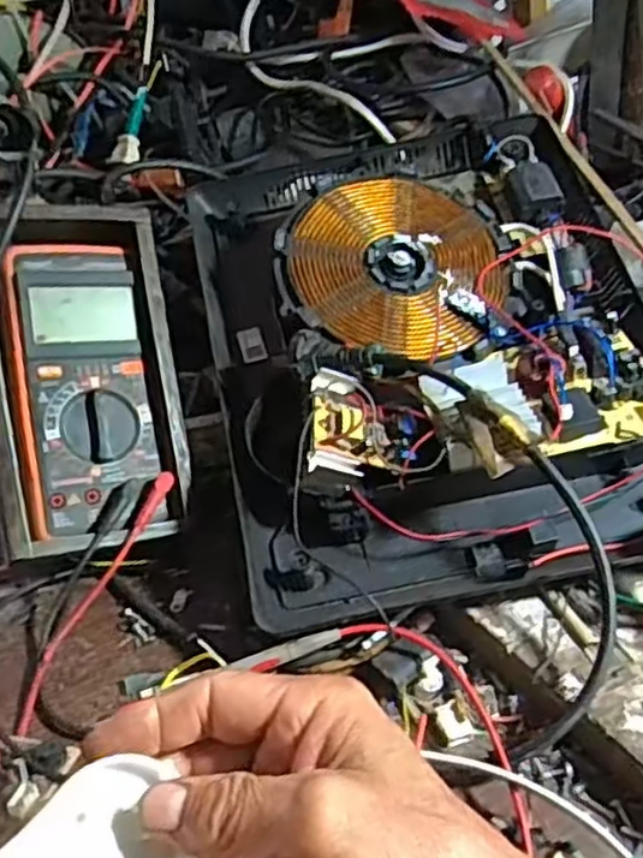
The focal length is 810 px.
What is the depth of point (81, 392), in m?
0.466
